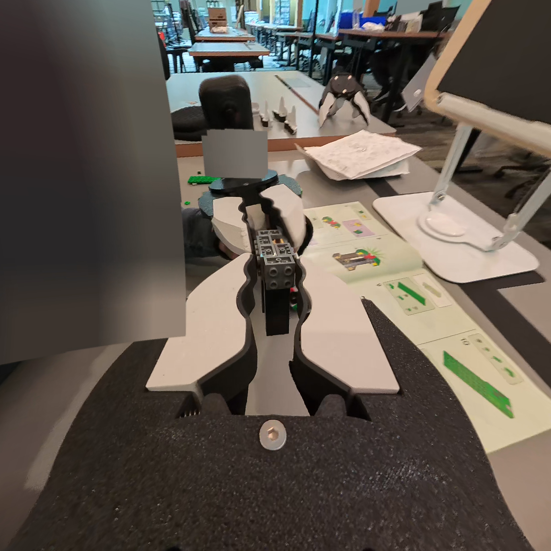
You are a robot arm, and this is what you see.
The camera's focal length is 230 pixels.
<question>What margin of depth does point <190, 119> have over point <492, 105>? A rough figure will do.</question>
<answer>12 in.</answer>
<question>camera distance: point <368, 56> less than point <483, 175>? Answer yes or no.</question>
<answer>No.</answer>
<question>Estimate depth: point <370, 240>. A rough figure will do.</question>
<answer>14 in.</answer>
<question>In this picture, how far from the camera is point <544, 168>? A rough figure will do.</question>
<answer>71 in.</answer>
